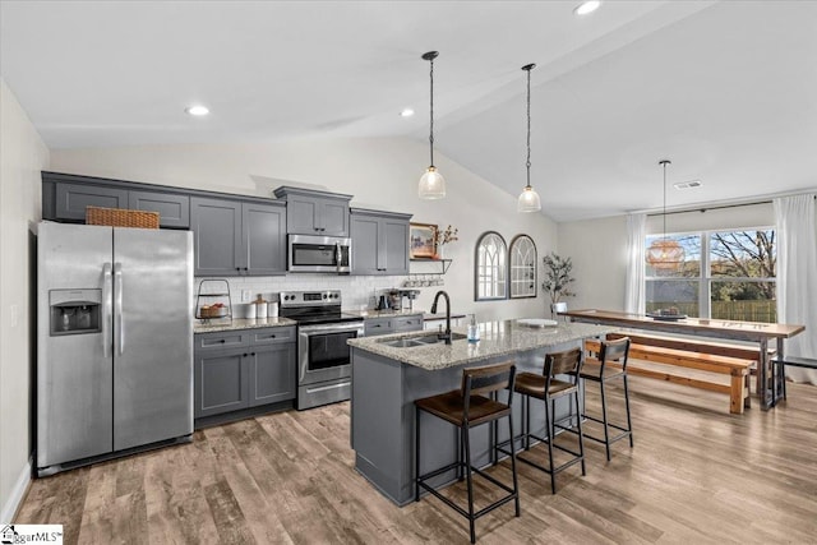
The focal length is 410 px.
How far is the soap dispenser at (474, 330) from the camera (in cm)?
313.3
